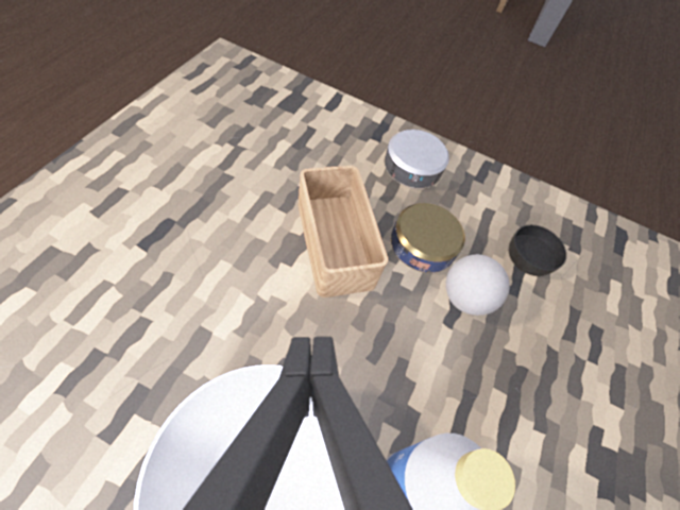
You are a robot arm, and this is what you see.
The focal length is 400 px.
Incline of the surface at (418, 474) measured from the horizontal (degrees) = 63 degrees
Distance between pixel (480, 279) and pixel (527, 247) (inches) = 6 inches
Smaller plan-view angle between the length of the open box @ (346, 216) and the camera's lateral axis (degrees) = 77 degrees
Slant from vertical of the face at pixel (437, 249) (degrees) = 90 degrees
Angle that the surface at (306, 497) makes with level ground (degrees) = 0 degrees
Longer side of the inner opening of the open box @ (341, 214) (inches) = 5 inches
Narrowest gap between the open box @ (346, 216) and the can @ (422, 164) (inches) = 3 inches
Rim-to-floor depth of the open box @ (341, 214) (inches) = 2 inches
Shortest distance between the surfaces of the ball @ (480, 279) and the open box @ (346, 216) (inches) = 3 inches
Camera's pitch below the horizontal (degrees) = 57 degrees
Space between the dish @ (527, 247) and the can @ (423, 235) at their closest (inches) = 3 inches
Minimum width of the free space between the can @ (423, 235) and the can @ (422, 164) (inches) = 2 inches
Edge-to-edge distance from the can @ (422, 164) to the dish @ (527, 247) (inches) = 5 inches
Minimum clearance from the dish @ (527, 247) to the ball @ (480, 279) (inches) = 2 inches
